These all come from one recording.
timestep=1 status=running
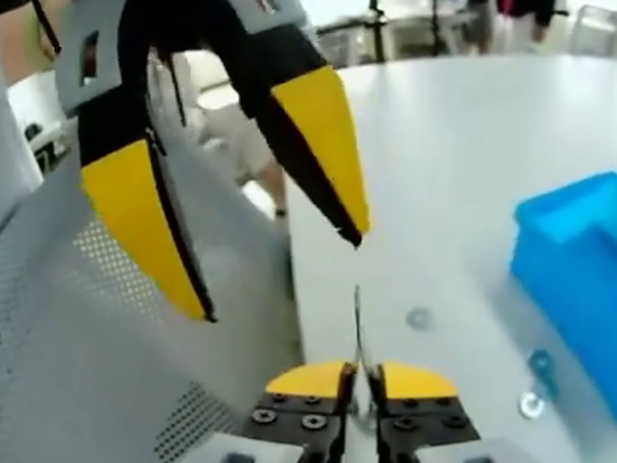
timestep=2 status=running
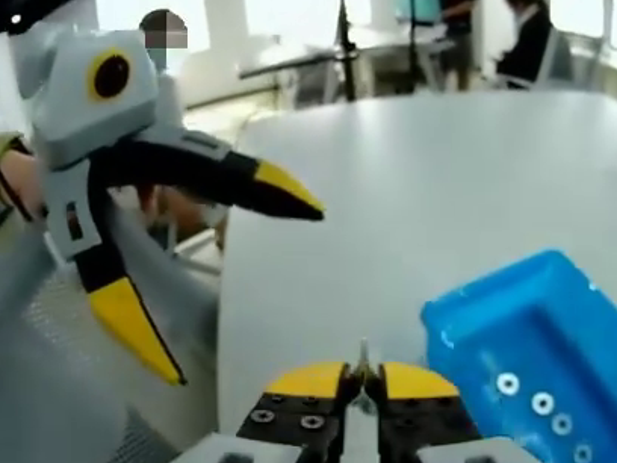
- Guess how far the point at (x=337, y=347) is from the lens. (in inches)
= 9
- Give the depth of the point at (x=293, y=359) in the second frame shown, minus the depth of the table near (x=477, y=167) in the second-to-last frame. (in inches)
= -3
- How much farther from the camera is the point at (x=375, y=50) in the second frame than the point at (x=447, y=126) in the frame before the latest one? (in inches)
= 54
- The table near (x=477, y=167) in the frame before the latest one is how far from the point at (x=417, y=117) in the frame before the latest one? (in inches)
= 6
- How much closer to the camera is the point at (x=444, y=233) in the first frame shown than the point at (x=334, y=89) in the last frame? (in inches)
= 71
